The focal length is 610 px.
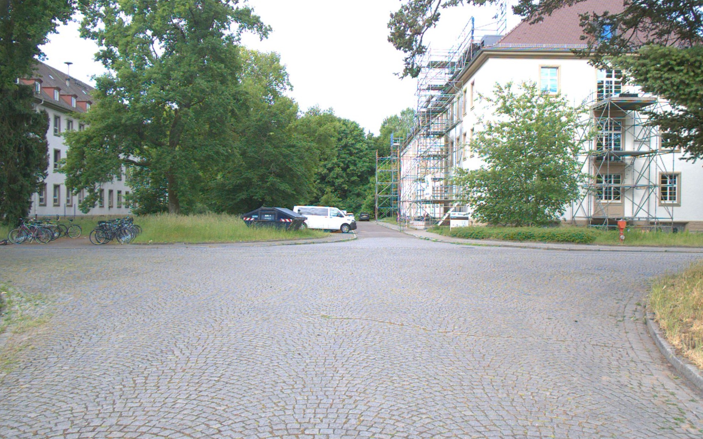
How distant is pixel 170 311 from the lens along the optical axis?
959 cm

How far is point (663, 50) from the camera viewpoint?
7.82 meters

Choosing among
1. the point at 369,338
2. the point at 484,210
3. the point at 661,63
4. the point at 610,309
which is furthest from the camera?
the point at 484,210

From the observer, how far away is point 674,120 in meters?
11.6

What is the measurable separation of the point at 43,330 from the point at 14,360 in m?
1.60

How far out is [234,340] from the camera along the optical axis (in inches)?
287

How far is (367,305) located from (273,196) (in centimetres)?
5545

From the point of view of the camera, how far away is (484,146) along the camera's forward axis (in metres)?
36.2

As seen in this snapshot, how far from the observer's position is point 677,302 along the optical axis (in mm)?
8986

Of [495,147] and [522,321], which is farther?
[495,147]

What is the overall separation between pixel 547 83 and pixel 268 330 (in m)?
38.4

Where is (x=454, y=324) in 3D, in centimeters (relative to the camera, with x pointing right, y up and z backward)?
(141, -137, -838)

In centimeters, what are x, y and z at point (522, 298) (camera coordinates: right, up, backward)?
(314, -138, -1118)

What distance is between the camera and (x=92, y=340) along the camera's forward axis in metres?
7.45

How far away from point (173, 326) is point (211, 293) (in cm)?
337

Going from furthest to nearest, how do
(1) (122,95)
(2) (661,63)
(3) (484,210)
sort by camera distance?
(1) (122,95) > (3) (484,210) > (2) (661,63)

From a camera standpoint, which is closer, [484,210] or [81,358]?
[81,358]

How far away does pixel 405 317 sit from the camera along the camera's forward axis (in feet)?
29.0

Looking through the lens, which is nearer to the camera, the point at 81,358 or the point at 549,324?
the point at 81,358

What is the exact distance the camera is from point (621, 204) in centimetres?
4191

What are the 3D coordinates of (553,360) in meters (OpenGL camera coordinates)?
(2.14, -1.43, -6.48)

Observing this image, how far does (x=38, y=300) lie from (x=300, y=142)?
5692 cm

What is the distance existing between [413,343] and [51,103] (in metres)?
65.2
